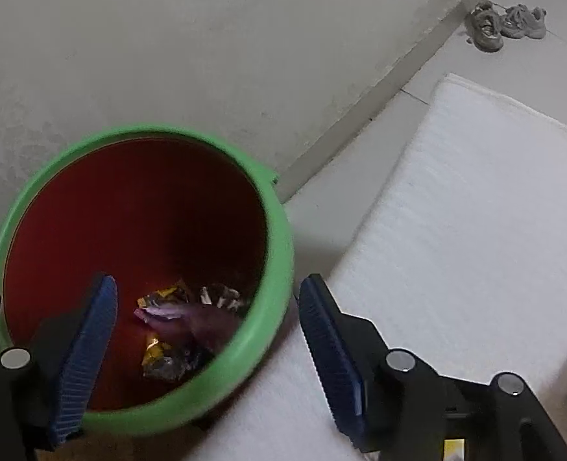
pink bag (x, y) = 200,322
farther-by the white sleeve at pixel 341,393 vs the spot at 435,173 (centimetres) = not in frame
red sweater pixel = red sweater not visible
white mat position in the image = 498,202
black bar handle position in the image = not in view
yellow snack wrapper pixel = 164,299
